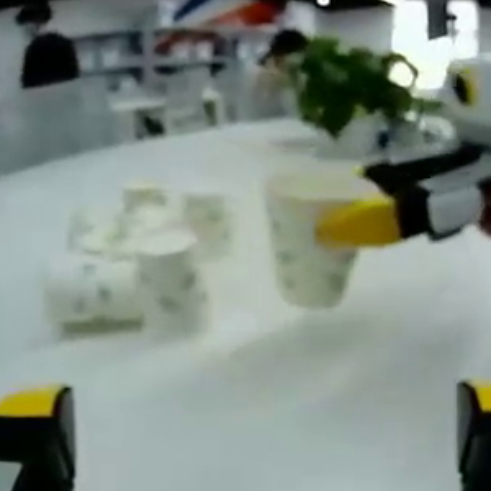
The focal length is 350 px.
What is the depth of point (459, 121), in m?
0.210
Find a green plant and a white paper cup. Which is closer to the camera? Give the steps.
Green plant: at (339, 82), depth ~ 69.7 cm
White paper cup: at (208, 218), depth ~ 38.2 cm
Depths: 38.2 < 69.7
Answer: white paper cup
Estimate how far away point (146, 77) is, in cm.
455.4
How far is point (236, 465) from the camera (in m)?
0.184
